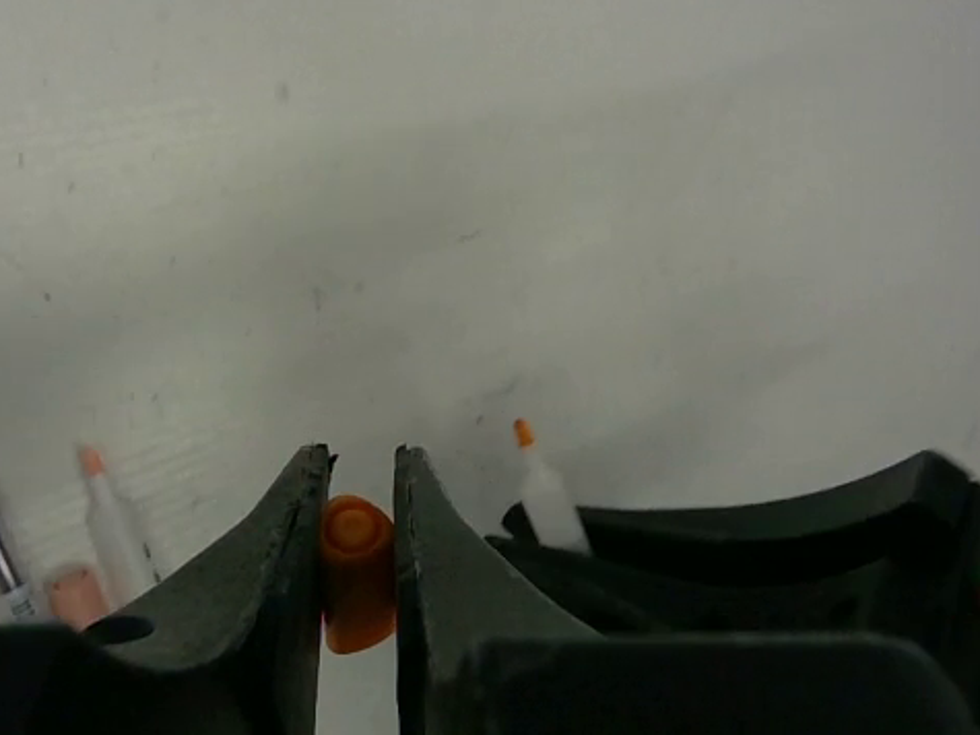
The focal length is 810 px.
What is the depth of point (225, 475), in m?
0.25
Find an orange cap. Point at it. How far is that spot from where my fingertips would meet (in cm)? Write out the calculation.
Where the fingertips would meet: at (374, 457), depth ≈ 14.8 cm
Orange cap: at (357, 577), depth ≈ 11.6 cm
Ahead = object depth − fingertip depth = 11.6 − 14.8 = -3.2 cm
Right of the fingertips ≈ -0.1 cm
Down from the fingertips ≈ 1.2 cm
Distance = √(ahead² + right² + down²) = √((-3.2)² + (-0.1)² + 1.2²) = 3.4 cm
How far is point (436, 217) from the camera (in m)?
0.28
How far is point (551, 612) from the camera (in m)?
0.08
